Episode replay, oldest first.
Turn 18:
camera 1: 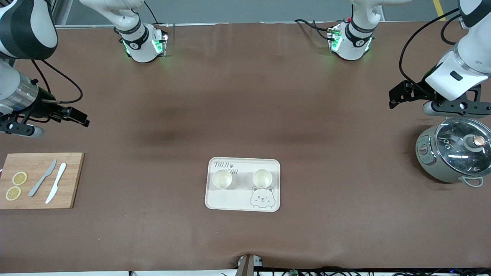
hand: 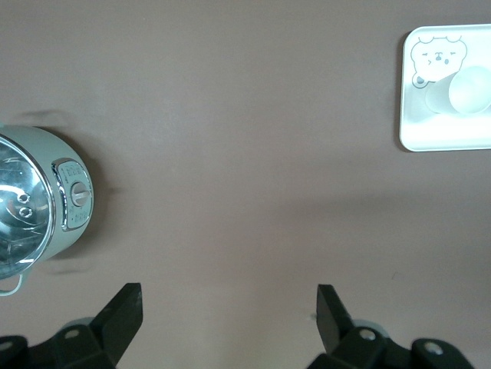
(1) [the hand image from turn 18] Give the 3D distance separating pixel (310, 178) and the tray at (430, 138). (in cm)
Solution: 24.0
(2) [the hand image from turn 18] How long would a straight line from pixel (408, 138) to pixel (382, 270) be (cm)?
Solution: 27.0
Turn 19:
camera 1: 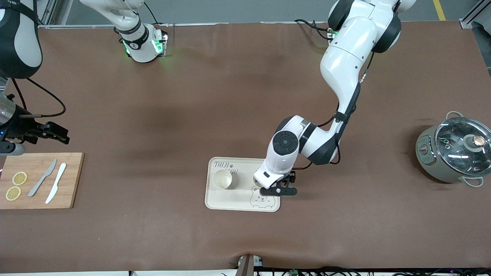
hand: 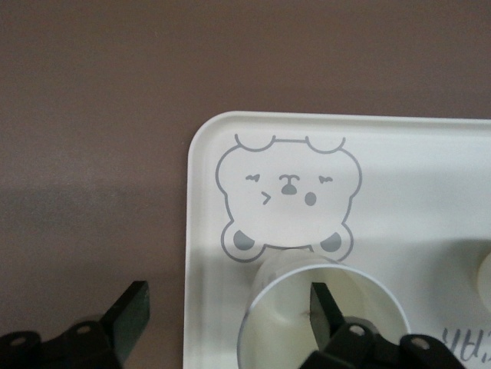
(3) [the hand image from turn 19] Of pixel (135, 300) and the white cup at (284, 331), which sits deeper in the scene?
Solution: white cup at (284, 331)
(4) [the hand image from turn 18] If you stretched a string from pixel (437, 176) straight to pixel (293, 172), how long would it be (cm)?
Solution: 28.5
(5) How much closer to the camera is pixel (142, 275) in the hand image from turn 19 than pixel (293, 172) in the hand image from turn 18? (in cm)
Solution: 36.4
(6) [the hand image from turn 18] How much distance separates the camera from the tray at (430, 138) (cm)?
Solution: 56.6
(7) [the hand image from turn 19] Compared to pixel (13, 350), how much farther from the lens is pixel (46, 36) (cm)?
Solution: 11.9
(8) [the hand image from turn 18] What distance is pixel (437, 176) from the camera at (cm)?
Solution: 58.0
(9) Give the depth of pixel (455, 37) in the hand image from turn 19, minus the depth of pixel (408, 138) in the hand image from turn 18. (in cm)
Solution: -34.9
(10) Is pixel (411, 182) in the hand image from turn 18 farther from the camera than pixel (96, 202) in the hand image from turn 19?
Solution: yes
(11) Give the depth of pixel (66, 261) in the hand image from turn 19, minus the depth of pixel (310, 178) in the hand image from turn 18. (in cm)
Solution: -36.6
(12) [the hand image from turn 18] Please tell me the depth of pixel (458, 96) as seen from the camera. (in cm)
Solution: 49.1
